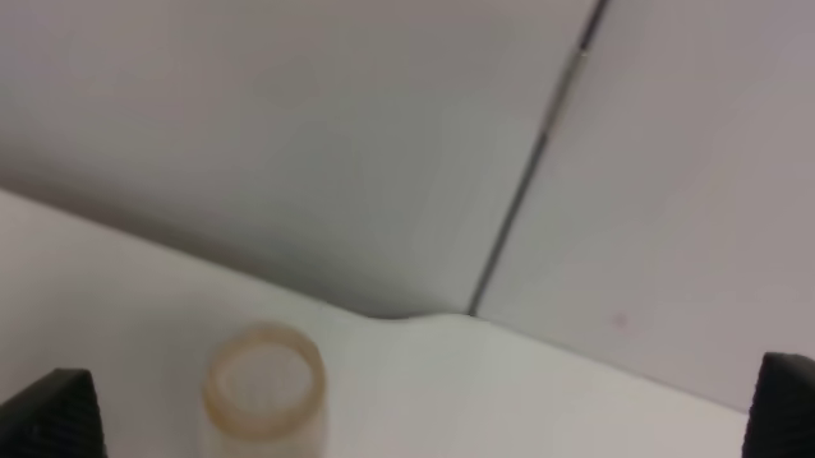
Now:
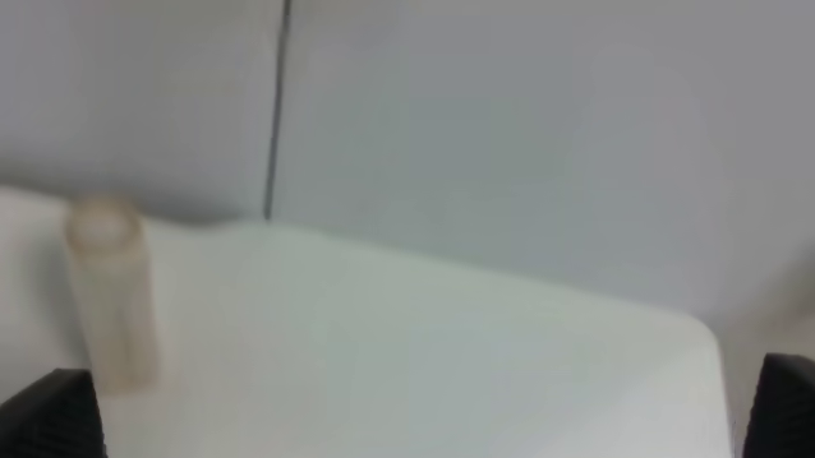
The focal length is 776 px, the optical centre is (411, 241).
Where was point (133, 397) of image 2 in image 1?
out of view
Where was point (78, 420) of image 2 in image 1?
on the gripper
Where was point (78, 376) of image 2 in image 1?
on the gripper
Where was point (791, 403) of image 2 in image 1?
on the gripper
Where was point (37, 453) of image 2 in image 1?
on the gripper
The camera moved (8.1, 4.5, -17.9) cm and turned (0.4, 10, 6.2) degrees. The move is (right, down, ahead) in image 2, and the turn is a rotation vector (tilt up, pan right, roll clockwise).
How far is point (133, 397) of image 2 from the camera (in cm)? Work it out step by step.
In image 1: out of view, so can't triangulate
Estimated depth ~ 50.9 cm
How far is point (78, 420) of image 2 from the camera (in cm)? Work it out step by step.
In image 1: it moves with the camera, so can't triangulate
Estimated depth ~ 10.7 cm
